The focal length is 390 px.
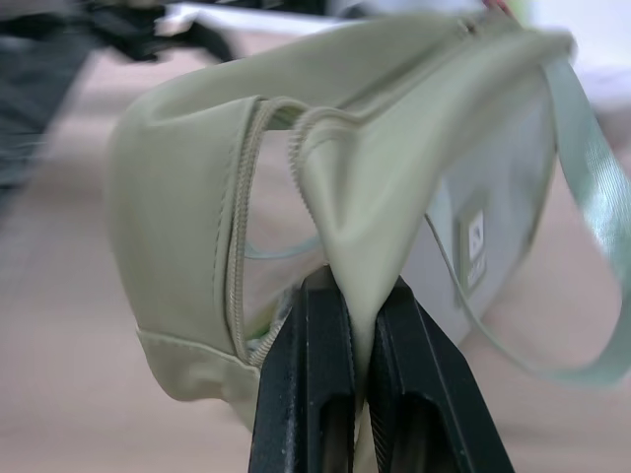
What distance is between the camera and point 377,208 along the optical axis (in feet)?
0.266

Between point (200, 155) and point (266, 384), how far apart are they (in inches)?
2.15

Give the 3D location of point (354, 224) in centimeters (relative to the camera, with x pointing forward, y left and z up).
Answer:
(7.9, -0.9, 0.2)

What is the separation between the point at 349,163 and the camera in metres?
0.090

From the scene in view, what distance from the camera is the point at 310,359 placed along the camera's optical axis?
0.061m

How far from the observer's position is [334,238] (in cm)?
7.7

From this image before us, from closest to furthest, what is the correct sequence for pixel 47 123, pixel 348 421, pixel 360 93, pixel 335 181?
pixel 348 421, pixel 335 181, pixel 360 93, pixel 47 123

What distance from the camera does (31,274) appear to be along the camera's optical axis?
0.285 m

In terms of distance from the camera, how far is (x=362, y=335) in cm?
7.0

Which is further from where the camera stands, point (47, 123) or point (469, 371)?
point (47, 123)

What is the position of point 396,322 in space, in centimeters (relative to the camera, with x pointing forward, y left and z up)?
(6.7, -1.5, -1.5)

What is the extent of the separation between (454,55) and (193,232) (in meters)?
0.118

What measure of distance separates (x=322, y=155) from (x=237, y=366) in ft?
0.187

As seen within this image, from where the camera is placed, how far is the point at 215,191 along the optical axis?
0.089 metres

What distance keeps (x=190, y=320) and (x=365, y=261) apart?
0.052m

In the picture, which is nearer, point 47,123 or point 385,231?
point 385,231

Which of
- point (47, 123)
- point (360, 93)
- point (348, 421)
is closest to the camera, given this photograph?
point (348, 421)

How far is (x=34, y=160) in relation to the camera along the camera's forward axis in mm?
379

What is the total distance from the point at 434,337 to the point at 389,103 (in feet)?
0.263

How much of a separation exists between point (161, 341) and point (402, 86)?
0.358ft

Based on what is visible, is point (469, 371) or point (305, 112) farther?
point (305, 112)

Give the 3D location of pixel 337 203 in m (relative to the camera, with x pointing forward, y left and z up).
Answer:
(0.081, -0.006, 0.007)

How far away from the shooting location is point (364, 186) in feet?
0.283
